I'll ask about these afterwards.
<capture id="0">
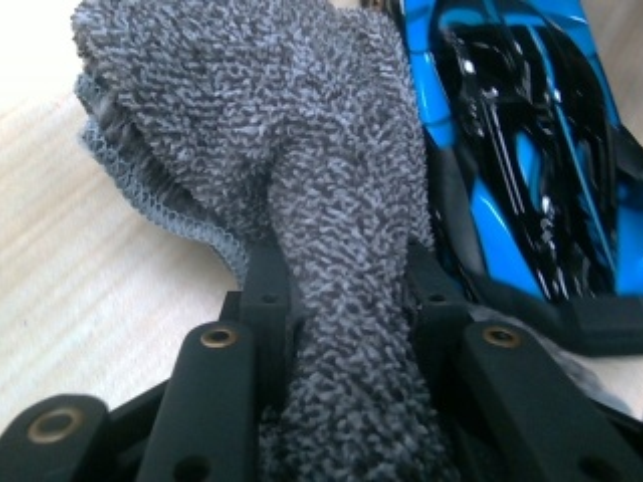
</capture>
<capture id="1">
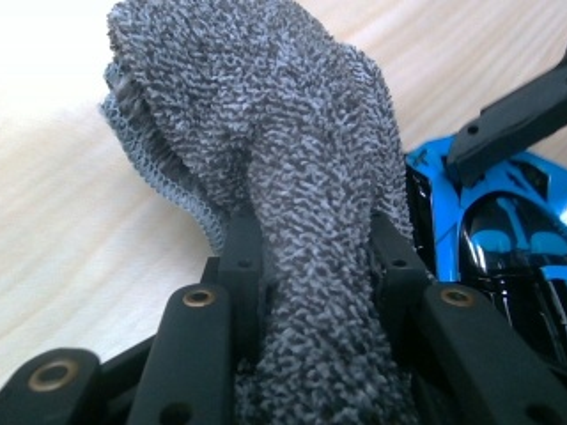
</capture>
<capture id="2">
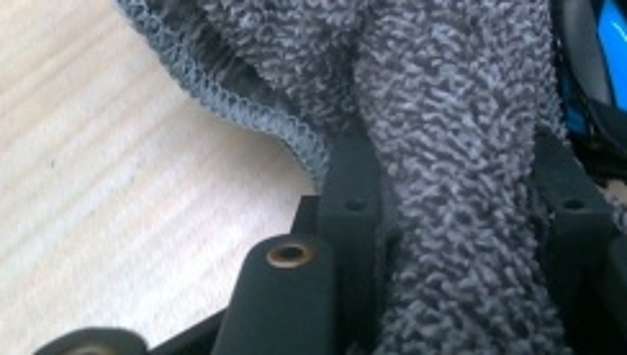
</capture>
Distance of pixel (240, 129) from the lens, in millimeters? Pixel (240, 129) sits about 126 mm away.
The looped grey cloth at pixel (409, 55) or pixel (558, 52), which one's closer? The looped grey cloth at pixel (409, 55) is nearer the lens.
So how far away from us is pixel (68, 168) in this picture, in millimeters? I'd estimate 126 mm.
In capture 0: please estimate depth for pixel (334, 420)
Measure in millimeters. Around 63 mm.
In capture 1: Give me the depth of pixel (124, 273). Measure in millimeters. I'd estimate 126 mm.
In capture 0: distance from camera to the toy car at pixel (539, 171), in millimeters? Looks like 109 mm.
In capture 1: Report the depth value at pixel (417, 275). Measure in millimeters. Depth: 71 mm.
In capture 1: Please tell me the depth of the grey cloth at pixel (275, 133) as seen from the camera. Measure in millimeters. 80 mm or so.
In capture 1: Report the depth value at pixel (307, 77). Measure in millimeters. Depth: 86 mm.
